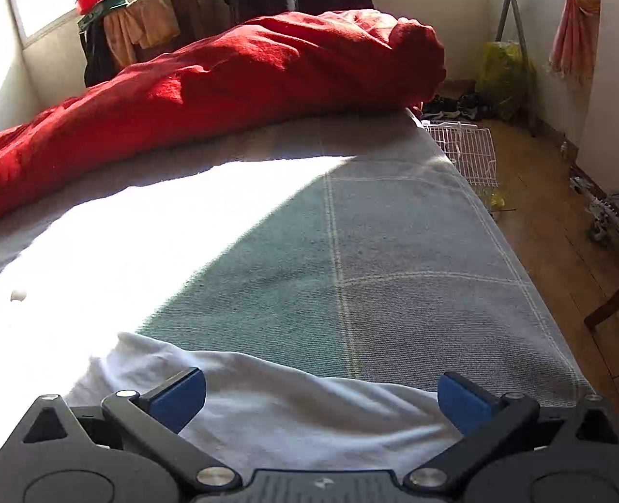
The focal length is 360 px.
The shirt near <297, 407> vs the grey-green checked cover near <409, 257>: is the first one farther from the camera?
No.
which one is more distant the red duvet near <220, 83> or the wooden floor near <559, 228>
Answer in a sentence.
My answer is the wooden floor.
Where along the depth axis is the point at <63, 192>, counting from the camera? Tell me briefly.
Close to 503 mm.
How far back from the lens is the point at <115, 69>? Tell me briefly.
Roughly 1396 mm from the viewpoint.
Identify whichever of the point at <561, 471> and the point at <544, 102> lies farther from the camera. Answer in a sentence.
My answer is the point at <544, 102>.
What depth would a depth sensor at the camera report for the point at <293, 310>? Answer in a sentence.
That's 245 mm.
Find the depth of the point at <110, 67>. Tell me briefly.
Somewhere near 1383 mm.
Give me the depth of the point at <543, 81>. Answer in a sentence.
It's about 1368 mm away.
